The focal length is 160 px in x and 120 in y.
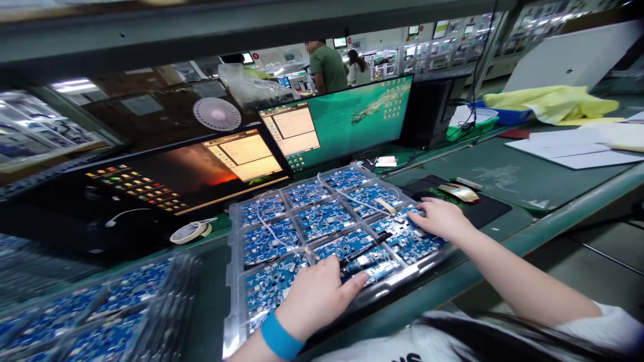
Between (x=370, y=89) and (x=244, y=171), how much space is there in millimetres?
542

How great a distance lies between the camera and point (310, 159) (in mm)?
617

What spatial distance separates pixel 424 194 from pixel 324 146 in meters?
0.413

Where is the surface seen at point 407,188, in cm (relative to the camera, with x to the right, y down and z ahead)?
(29.0, 4.0, 58.9)

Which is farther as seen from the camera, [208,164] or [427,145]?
[427,145]

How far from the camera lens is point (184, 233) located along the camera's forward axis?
570 millimetres

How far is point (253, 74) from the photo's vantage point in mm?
1353

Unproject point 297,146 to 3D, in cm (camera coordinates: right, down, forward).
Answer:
(-10.6, -15.5, 55.0)

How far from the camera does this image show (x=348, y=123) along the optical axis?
566 mm

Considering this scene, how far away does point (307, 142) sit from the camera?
1.824 ft

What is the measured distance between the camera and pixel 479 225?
0.439m

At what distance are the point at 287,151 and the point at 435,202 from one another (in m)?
0.467

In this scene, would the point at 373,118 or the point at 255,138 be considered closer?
the point at 255,138

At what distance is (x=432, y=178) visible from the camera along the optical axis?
628 mm

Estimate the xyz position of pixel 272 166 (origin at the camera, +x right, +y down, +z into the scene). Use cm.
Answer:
(-20.1, -6.6, 56.9)

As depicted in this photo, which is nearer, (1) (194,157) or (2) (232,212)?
(1) (194,157)

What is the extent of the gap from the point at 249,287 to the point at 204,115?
511 millimetres

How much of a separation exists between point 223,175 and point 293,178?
9.39 inches

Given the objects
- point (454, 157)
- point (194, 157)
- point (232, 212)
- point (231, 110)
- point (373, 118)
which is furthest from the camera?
point (454, 157)

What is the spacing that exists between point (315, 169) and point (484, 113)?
3.057 ft

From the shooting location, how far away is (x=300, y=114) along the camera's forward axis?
47.5 centimetres

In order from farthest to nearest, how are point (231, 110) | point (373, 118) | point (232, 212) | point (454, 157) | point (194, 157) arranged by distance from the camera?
1. point (454, 157)
2. point (373, 118)
3. point (232, 212)
4. point (194, 157)
5. point (231, 110)

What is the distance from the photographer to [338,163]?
2.468 feet
